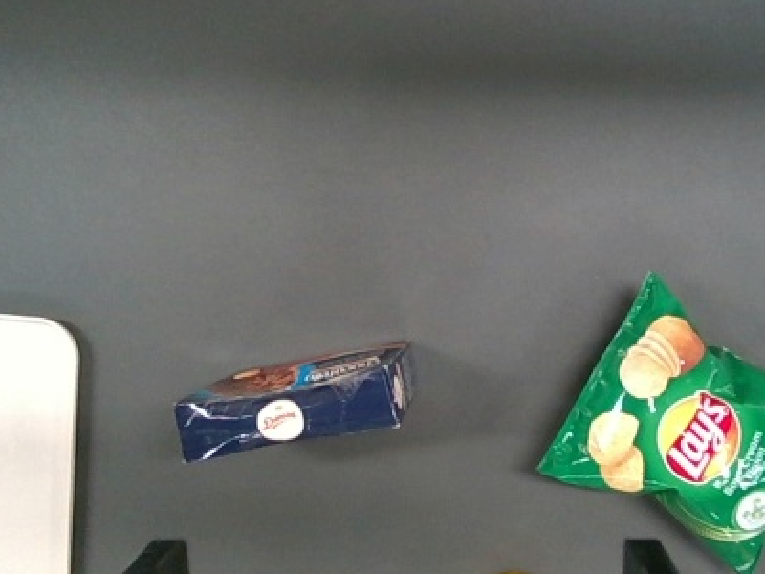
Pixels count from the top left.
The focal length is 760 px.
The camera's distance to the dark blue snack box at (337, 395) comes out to 18.1 in.
